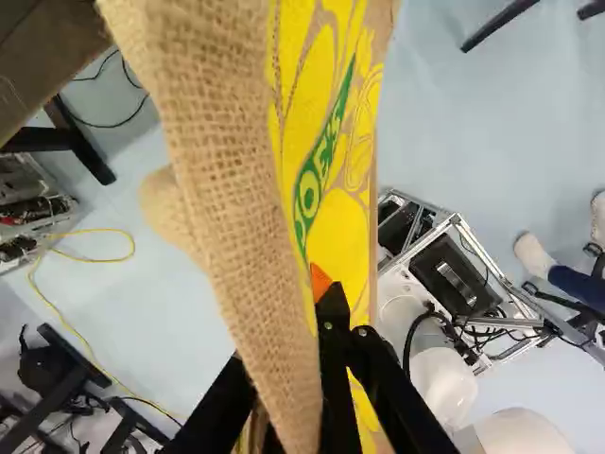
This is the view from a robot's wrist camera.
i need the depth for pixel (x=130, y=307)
1.265 meters.
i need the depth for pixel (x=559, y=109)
0.878 meters.
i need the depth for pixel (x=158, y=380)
1.470 meters.
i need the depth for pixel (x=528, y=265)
1.044 meters.
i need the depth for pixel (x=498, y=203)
1.025 meters.
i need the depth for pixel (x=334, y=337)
0.122 meters.
